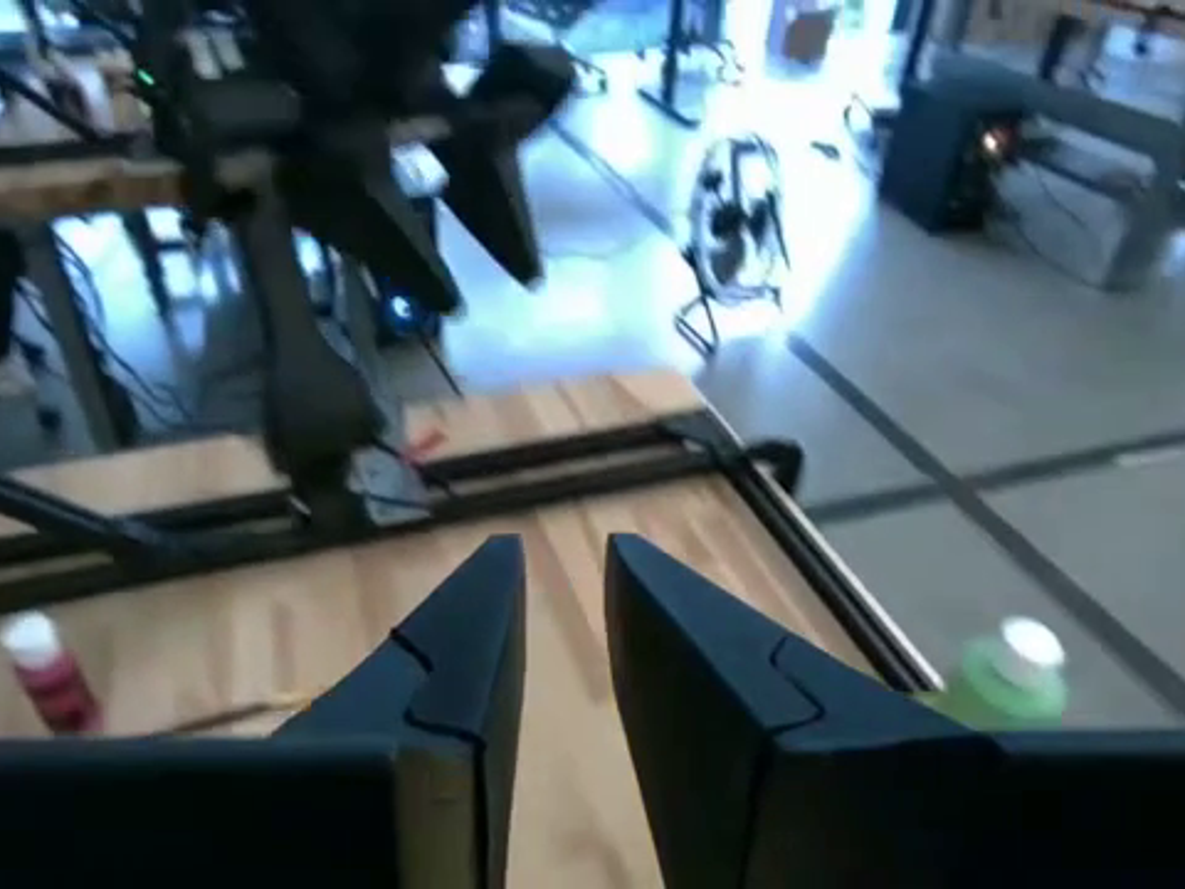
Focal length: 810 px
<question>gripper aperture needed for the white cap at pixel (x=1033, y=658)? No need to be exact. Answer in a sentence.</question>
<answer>For the white cap at pixel (x=1033, y=658), the width is 32 mm.</answer>
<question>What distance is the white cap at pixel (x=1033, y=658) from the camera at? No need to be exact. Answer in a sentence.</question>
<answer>Looking through the camera, the white cap at pixel (x=1033, y=658) is about 395 mm away.</answer>
